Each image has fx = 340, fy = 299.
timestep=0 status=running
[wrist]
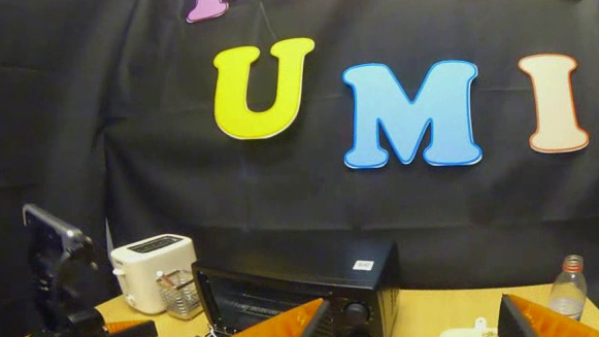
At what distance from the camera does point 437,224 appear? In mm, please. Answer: I'd estimate 731 mm.
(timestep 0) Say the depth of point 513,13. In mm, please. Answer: Around 656 mm.
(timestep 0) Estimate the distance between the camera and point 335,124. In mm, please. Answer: That's 840 mm.
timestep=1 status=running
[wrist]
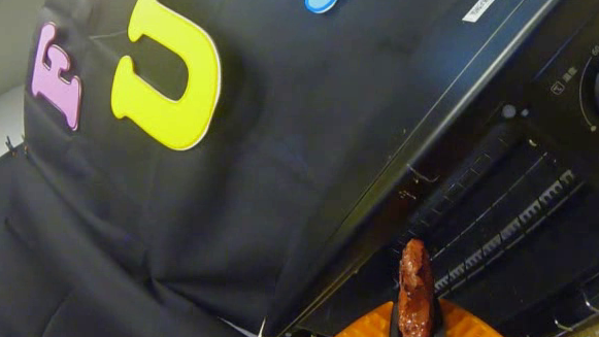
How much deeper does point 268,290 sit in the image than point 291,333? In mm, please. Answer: Roughly 609 mm.
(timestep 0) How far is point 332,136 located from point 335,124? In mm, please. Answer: My estimate is 37 mm.
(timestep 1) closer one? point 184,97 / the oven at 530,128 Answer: Should be the oven at 530,128.
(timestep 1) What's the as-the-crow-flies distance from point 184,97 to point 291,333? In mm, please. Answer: Around 539 mm.
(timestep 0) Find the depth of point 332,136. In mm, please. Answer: 844 mm or so.
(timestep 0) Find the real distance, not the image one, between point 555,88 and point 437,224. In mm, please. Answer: Approximately 496 mm.
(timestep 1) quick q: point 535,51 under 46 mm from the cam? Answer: no
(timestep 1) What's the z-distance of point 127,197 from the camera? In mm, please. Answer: Maybe 848 mm.
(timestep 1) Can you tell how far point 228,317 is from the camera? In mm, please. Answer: About 916 mm.
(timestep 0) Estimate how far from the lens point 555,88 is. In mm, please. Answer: I'd say 613 mm.
